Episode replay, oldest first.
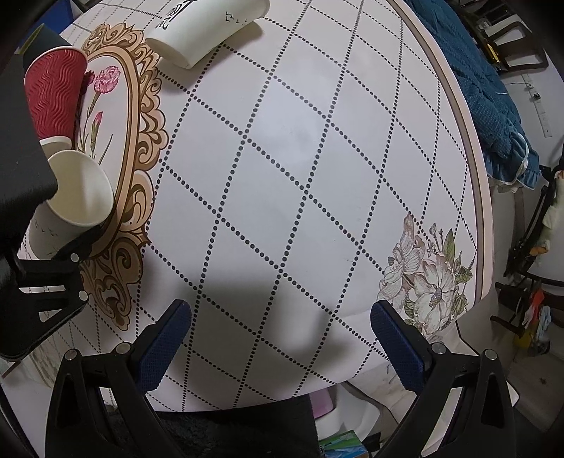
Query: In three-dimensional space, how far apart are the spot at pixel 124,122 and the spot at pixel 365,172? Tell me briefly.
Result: About 8.6 in.
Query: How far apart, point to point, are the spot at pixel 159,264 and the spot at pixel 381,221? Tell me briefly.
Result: That's roughly 7.5 in.
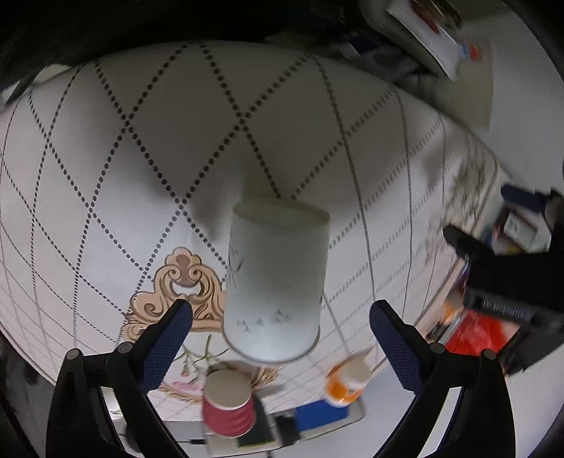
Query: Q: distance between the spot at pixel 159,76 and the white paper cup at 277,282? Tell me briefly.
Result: I'd say 5.1 in.
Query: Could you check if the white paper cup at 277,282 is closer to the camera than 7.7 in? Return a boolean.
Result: True
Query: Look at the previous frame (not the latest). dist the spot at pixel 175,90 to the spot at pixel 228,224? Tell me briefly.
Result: Roughly 5.2 in.
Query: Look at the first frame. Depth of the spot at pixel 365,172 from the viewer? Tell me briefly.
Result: About 6.4 in.
